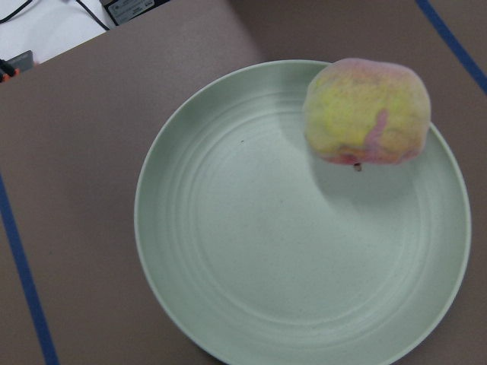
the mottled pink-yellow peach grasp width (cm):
7.5
